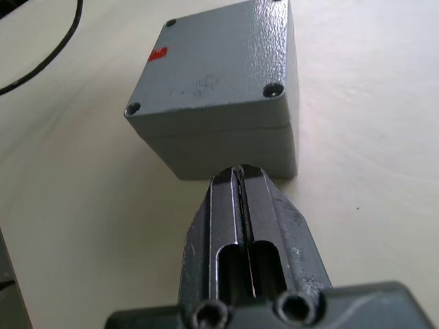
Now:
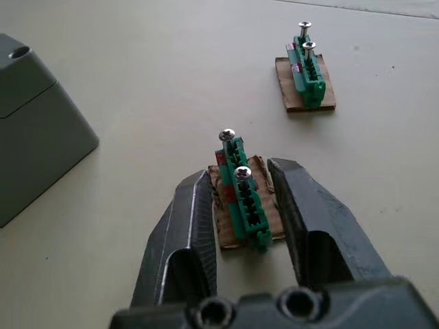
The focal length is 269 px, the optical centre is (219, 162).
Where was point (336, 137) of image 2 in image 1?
out of view
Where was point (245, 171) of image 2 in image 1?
moved
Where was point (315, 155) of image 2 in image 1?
out of view
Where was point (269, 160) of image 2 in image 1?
on the gripper
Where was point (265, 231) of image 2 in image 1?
on the gripper
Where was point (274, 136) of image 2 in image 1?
out of view
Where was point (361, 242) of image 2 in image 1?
on the gripper
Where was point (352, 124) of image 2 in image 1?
out of view
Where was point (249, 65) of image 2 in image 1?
out of view
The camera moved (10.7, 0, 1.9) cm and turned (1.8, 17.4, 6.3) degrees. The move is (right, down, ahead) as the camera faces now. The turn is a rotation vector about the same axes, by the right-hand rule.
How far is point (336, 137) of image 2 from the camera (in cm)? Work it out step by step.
Match in image 1: out of view, so can't triangulate
Depth ≈ 12.5 cm
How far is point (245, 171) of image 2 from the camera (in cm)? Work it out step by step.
Match in image 1: it moved, so can't triangulate
Depth ≈ 10.0 cm
